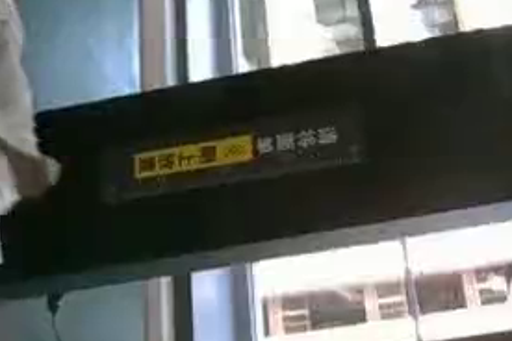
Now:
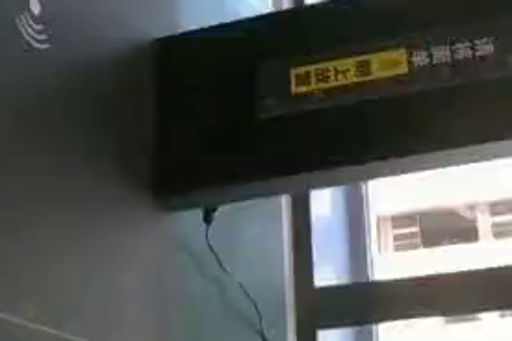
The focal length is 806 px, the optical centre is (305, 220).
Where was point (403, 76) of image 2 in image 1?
[247, 163]
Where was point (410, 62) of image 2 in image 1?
[255, 148]
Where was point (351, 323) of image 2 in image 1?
out of view
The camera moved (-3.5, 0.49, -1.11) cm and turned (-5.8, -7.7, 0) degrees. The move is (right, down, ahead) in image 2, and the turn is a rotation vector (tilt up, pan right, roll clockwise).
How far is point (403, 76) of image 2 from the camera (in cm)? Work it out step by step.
Same point in image 1: (247, 163)
Lens distortion: small
Corrected for the turn = (247, 163) rotated by (5.8, 7.7, 0) degrees = (356, 80)
Disparity in x = 356 − 403 = -47 px
Pixels from centre = 356 − 305 = 51 px
Depth = (focal length × move right − pixels from centre × move ahead) ÷ disparity = (806 × (-3.5) − 51 × (-1.11)) ÷ (-47) = (-2821 − (-56.61)) ÷ (-47) = -2764.39 ÷ (-47) = 58.8 cm
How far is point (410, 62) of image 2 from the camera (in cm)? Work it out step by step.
Same point in image 1: (255, 148)
Lens distortion: small
Corrected for the turn = (255, 148) rotated by (5.8, 7.7, 0) degrees = (364, 65)
Disparity in x = 364 − 410 = -46 px
Pixels from centre = 364 − 305 = 59 px
Depth = (focal length × move right − pixels from centre × move ahead) ÷ disparity = (806 × (-3.5) − 59 × (-1.11)) ÷ (-46) = (-2821 − (-65.49)) ÷ (-46) = -2755.51 ÷ (-46) = 59.9 cm
